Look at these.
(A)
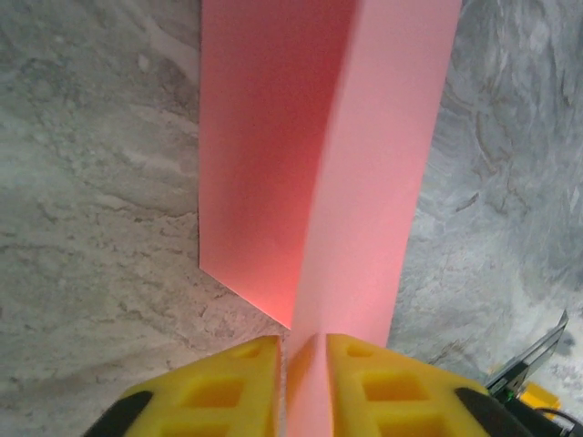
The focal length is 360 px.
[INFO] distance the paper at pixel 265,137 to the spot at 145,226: 4 cm
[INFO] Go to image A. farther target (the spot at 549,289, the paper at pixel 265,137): the spot at 549,289
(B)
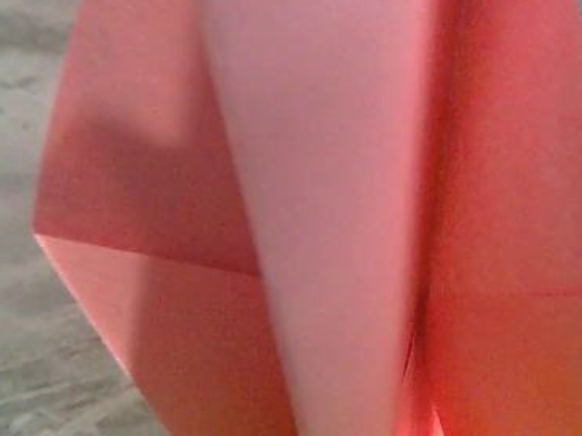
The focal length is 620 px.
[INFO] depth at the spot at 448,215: 7 cm
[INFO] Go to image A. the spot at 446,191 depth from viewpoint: 18 cm
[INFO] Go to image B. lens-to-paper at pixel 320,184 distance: 6 cm
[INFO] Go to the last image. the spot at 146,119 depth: 6 cm
